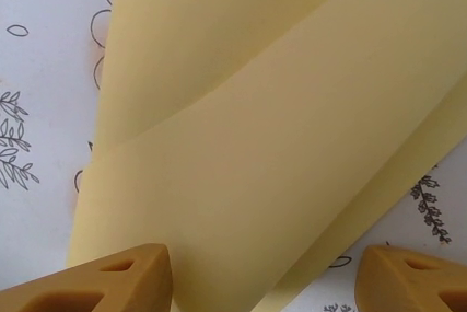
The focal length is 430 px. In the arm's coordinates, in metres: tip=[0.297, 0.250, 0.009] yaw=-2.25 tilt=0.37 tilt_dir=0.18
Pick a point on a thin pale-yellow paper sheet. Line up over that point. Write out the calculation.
Thin pale-yellow paper sheet: pixel (290, 81)
Spot straight below the gripper: (270, 265)
Gap right in the image ≈ 0.005 m
Gap up in the image ≈ 0.041 m
Image right, in the arm's axes = (cos(yaw), sin(yaw)) = (cos(-2.25), sin(-2.25)) = (-0.628, -0.778)
Image up, in the arm's axes = (-sin(yaw), cos(yaw)) = (0.778, -0.628)
Move = gap right * image right + gap up * image up = 0.005 * (-0.628, -0.778) + 0.041 * (0.778, -0.628) = (0.029, -0.030) m
Target = tip + move = (0.297, 0.250) + (0.029, -0.030) = (0.326, 0.220) m
Distance to move = sqrt(0.029^2 + (-0.030)^2) = 0.042 m
Already lined up (within 0.02 m)? 0.042 >= 0.02, so no
